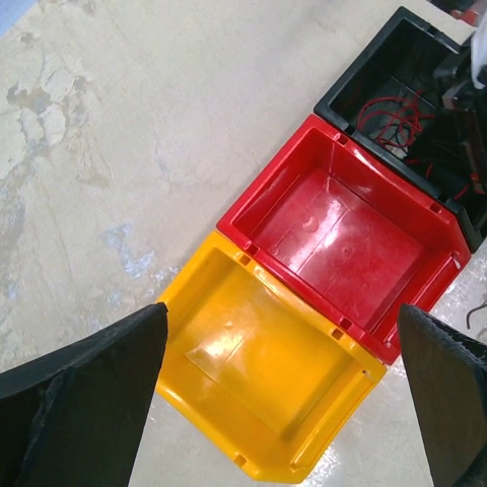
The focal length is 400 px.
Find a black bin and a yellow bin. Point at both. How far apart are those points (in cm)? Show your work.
Black bin: pixel (401, 63), depth ≈ 36.4 cm
Yellow bin: pixel (263, 374), depth ≈ 36.0 cm
Offset across the image ≈ 31.3 cm
Depth offset = 36.4 - 36.0 = 0.4 cm
Distance = √(offset across the image² + depth offset²) = √(31.3² + 0.4²) = 31.3 cm
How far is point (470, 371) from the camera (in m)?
0.09
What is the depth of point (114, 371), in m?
0.10
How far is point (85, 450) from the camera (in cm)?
9.1
